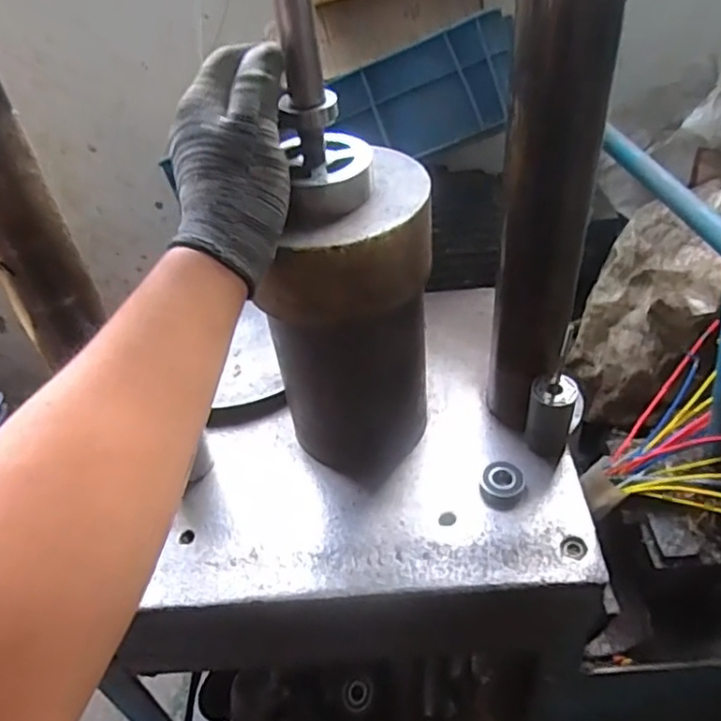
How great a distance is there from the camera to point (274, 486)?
0.58m

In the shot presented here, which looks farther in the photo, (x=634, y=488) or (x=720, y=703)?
(x=720, y=703)

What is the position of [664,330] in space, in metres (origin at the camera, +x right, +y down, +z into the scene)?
(0.334, -0.033, 0.698)

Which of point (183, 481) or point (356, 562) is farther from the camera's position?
point (356, 562)

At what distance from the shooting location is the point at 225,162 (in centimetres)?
36.0

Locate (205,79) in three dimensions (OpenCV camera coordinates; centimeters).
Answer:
(-9.4, -17.1, 38.6)

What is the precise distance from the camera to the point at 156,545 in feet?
0.99

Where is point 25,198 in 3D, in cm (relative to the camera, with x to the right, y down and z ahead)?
(-23.6, -11.4, 44.7)

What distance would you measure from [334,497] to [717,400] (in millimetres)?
357

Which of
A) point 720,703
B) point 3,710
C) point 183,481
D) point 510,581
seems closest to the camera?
point 3,710

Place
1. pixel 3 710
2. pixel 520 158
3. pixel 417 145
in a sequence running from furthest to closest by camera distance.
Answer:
pixel 417 145 > pixel 520 158 > pixel 3 710

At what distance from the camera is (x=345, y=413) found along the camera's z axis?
53.8cm

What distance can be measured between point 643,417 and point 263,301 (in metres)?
0.43

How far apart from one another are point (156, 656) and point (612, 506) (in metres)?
0.45

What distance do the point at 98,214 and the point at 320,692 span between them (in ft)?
2.89

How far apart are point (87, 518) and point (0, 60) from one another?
80.7cm

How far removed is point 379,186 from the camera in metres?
0.46

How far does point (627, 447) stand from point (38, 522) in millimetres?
581

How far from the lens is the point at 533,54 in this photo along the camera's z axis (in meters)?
0.39

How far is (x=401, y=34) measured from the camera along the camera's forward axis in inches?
28.79

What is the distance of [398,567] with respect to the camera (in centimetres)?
50.9

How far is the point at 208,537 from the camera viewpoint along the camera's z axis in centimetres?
55.0

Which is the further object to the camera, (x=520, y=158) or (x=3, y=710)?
(x=520, y=158)
